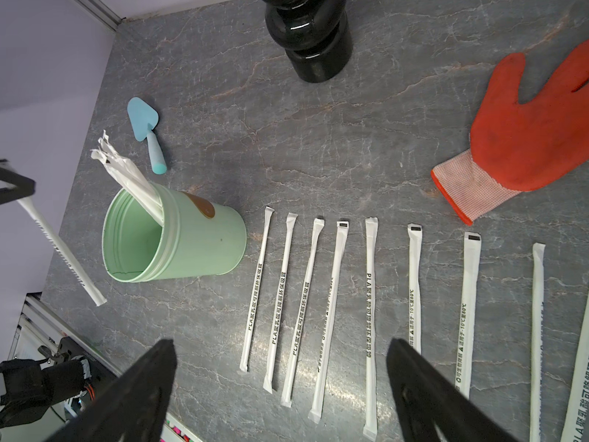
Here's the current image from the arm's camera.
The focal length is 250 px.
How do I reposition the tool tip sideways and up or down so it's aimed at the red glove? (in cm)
The in-plane displacement between the gripper axis and the red glove amounts to 25.4 centimetres to the right and 3.9 centimetres up.

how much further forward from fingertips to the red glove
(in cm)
Looking down the gripper's axis, the fingertips are behind the red glove by 19.3 centimetres.

